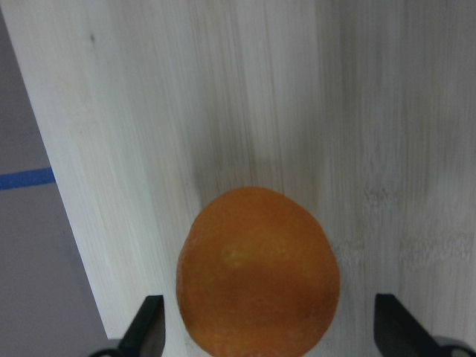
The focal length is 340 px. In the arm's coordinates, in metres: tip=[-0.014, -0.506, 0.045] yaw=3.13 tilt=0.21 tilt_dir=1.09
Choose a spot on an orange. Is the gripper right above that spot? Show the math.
Orange: pixel (258, 271)
Where the gripper would land: (266, 303)
Offset right in the picture: about -0.002 m
Offset up in the picture: about 0.033 m
Picture right, in the arm's axes = (cos(yaw), sin(yaw)) = (cos(3.13), sin(3.13)) = (-1.000, 0.012)
Picture up, in the arm's axes = (-sin(yaw), cos(yaw)) = (-0.012, -1.000)
Move = offset right * picture right + offset up * picture up = -0.002 * (-1.000, 0.012) + 0.033 * (-0.012, -1.000) = (0.002, -0.033) m
New position = tip + move = (-0.014, -0.506) + (0.002, -0.033) = (-0.012, -0.539) m
Distance to move = sqrt(0.002^2 + (-0.033)^2) = 0.033 m
Lined up (within 0.02 m)? 0.033 >= 0.02, so no
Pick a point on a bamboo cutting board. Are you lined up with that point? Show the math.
Bamboo cutting board: pixel (172, 103)
Where the gripper would land: (266, 303)
Offset right in the picture: about -0.049 m
Offset up in the picture: about 0.088 m
Picture right, in the arm's axes = (cos(yaw), sin(yaw)) = (cos(3.13), sin(3.13)) = (-1.000, 0.012)
Picture up, in the arm's axes = (-sin(yaw), cos(yaw)) = (-0.012, -1.000)
Move = offset right * picture right + offset up * picture up = -0.049 * (-1.000, 0.012) + 0.088 * (-0.012, -1.000) = (0.048, -0.089) m
New position = tip + move = (-0.014, -0.506) + (0.048, -0.089) = (0.034, -0.595) m
Distance to move = sqrt(0.048^2 + (-0.089)^2) = 0.101 m
Lined up (within 0.02 m)? 0.101 >= 0.02, so no
